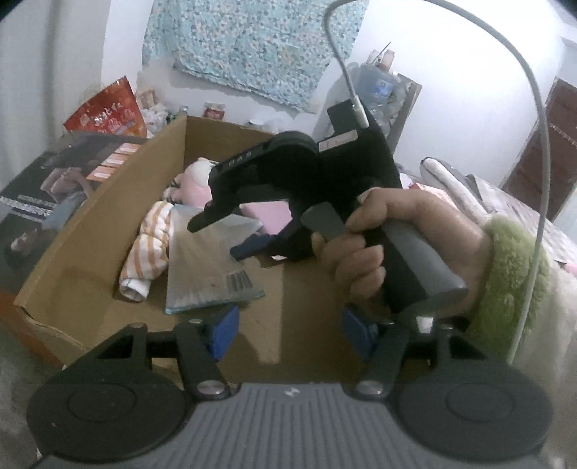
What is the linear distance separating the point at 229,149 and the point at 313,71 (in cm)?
153.1

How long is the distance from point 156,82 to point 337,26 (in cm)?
125.3

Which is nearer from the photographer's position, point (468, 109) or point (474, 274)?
point (474, 274)

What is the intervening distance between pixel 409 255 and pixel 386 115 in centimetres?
184.0

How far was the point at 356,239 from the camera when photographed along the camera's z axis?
0.18 meters

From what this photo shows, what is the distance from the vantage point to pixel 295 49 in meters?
1.43

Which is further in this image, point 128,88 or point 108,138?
point 128,88

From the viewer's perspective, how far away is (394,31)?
1.34 m

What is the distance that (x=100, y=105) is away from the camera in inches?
37.04

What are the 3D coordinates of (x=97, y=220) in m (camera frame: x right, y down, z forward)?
(-0.171, -0.019, 0.190)

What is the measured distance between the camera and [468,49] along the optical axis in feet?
4.49

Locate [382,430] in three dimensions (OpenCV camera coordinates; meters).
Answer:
(0.019, 0.040, 0.044)

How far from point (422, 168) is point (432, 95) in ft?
4.66

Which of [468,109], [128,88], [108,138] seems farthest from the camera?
[468,109]

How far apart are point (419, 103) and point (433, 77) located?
25.3 cm

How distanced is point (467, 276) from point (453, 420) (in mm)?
135

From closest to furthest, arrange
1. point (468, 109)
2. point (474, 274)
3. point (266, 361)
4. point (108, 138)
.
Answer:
point (474, 274) → point (266, 361) → point (108, 138) → point (468, 109)

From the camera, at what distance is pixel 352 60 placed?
150.5 centimetres

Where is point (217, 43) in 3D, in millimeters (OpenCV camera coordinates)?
(-477, -1250, 1309)

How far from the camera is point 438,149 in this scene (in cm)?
198.9

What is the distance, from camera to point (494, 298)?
135mm

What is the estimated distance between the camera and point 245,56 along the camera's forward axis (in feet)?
4.64

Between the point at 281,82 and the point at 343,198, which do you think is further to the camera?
the point at 281,82
